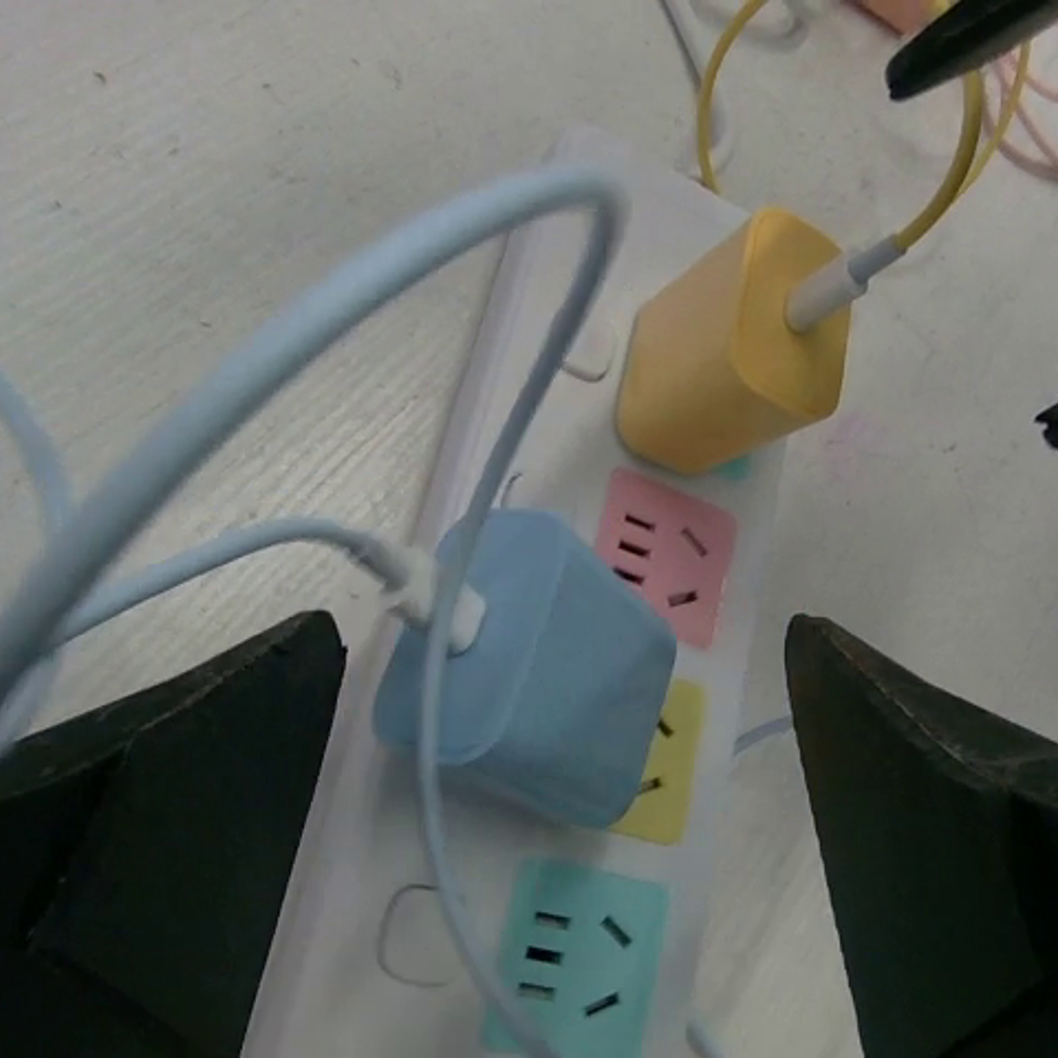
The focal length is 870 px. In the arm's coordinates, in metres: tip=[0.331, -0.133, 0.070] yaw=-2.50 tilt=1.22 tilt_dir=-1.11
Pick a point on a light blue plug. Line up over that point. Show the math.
Light blue plug: at (554, 695)
Where the gripper would land: (558, 634)
Offset right in the image: about -0.004 m
Offset up in the image: about -0.012 m
Image right, in the arm's axes = (cos(yaw), sin(yaw)) = (cos(-2.50), sin(-2.50)) = (-0.801, -0.598)
Image up, in the arm's axes = (-sin(yaw), cos(yaw)) = (0.598, -0.801)
Move = offset right * image right + offset up * image up = -0.004 * (-0.801, -0.598) + (-0.012) * (0.598, -0.801) = (-0.004, 0.012) m
Goal = tip + move = (0.331, -0.133) + (-0.004, 0.012) = (0.327, -0.121) m
Length of the move = sqrt((-0.004)^2 + 0.012^2) = 0.013 m
Lined up before the move (within 0.02 m)? 0.013 < 0.02, so yes
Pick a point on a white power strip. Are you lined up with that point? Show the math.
White power strip: at (358, 920)
Where the gripper would land: (558, 634)
Offset right in the image: about -0.026 m
Offset up in the image: about -0.048 m
Image right, in the arm's axes = (cos(yaw), sin(yaw)) = (cos(-2.50), sin(-2.50)) = (-0.801, -0.598)
Image up, in the arm's axes = (-sin(yaw), cos(yaw)) = (0.598, -0.801)
Move = offset right * image right + offset up * image up = -0.026 * (-0.801, -0.598) + (-0.048) * (0.598, -0.801) = (-0.008, 0.054) m
Goal = tip + move = (0.331, -0.133) + (-0.008, 0.054) = (0.323, -0.079) m
Length of the move = sqrt((-0.008)^2 + 0.054^2) = 0.055 m
Lined up (within 0.02 m)? 0.055 >= 0.02, so no
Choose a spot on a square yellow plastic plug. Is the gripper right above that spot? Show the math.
Square yellow plastic plug: at (721, 380)
Where the gripper would land: (558, 634)
Offset right in the image: about 0.027 m
Offset up in the image: about 0.048 m
Image right, in the arm's axes = (cos(yaw), sin(yaw)) = (cos(-2.50), sin(-2.50)) = (-0.801, -0.598)
Image up, in the arm's axes = (-sin(yaw), cos(yaw)) = (0.598, -0.801)
Move = offset right * image right + offset up * image up = 0.027 * (-0.801, -0.598) + 0.048 * (0.598, -0.801) = (0.007, -0.055) m
Goal = tip + move = (0.331, -0.133) + (0.007, -0.055) = (0.338, -0.188) m
Length of the move = sqrt(0.007^2 + (-0.055)^2) = 0.055 m
Lined up (within 0.02 m)? 0.055 >= 0.02, so no
